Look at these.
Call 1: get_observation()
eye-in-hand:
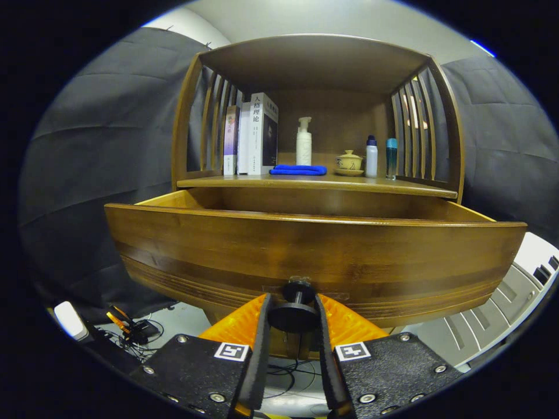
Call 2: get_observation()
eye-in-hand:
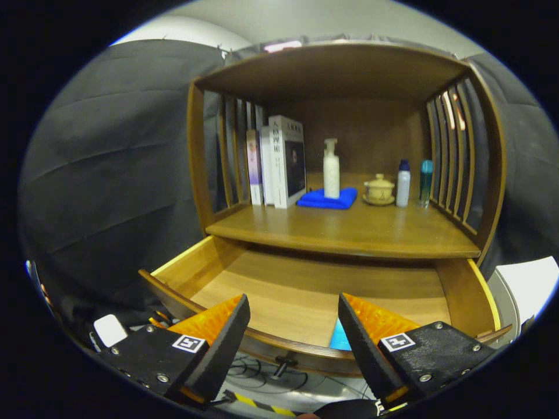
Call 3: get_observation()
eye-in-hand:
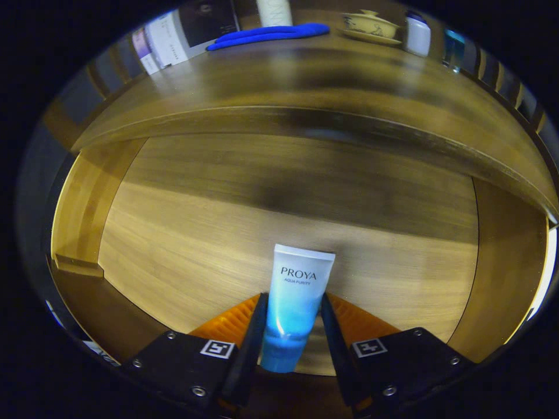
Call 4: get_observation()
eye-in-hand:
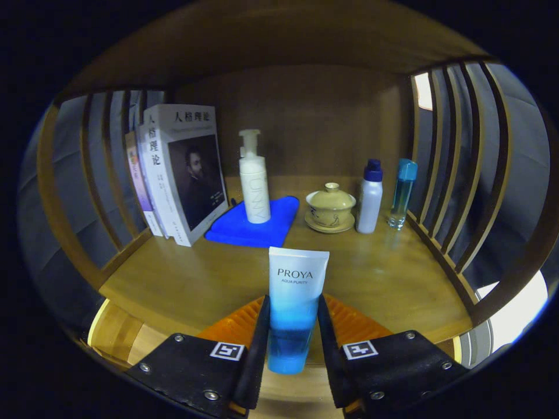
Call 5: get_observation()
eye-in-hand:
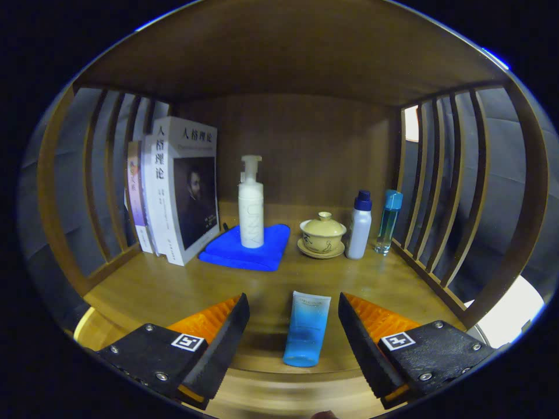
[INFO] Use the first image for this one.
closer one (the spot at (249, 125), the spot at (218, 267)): spot at (218, 267)
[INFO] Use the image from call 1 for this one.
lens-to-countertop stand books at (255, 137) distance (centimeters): 46
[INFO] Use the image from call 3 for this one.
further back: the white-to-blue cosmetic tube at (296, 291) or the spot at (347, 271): spot at (347, 271)
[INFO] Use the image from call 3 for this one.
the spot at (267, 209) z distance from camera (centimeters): 17
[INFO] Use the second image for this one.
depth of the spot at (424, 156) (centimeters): 44
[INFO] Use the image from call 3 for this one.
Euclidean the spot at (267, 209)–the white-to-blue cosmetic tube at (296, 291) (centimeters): 9
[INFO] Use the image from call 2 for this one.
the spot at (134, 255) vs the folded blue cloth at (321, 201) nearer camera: folded blue cloth at (321, 201)
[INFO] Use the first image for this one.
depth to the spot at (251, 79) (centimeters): 48
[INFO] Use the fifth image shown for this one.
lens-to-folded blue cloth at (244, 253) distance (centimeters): 30
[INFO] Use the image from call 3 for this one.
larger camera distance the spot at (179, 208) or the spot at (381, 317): spot at (179, 208)
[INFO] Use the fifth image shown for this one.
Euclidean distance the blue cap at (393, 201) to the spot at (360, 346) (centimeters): 30
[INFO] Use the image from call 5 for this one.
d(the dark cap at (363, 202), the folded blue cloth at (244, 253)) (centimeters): 22
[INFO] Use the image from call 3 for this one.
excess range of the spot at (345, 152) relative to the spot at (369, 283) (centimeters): 5
